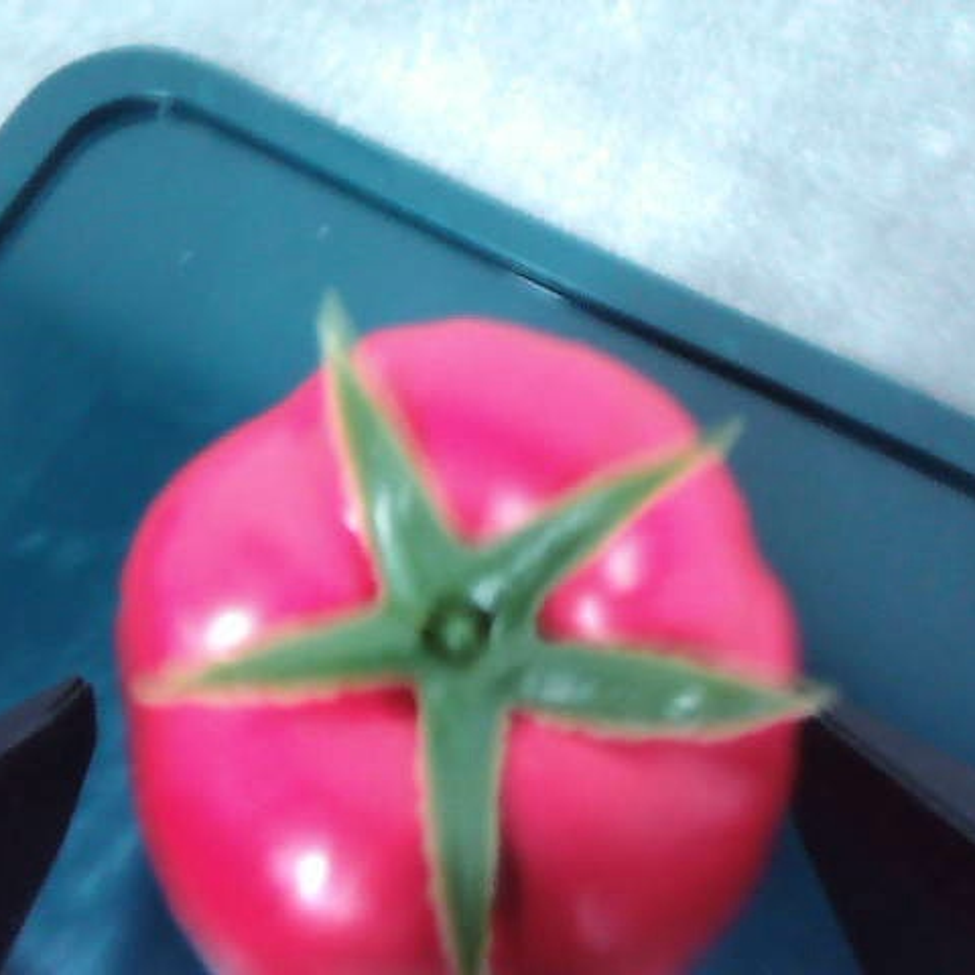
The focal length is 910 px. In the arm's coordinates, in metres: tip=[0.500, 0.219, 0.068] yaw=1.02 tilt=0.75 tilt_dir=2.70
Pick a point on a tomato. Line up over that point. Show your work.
Tomato: pixel (456, 673)
Where the gripper would land: (437, 704)
Error right in the image ≈ 0.006 m
Error up in the image ≈ -0.004 m
Image right, in the arm's axes = (cos(yaw), sin(yaw)) = (cos(1.02), sin(1.02)) = (0.523, 0.852)
Image up, in the arm's axes = (-sin(yaw), cos(yaw)) = (-0.852, 0.523)
Move = error right × image right + error up × image up = 0.006 × (0.523, 0.852) + (-0.004) × (-0.852, 0.523) = (0.007, 0.003) m
New position = tip + move = (0.500, 0.219) + (0.007, 0.003) = (0.507, 0.222) m
Distance to move = √(0.007² + 0.003²) = 0.008 m
Lined up already (within 0.02 m)? 0.008 < 0.02, so yes
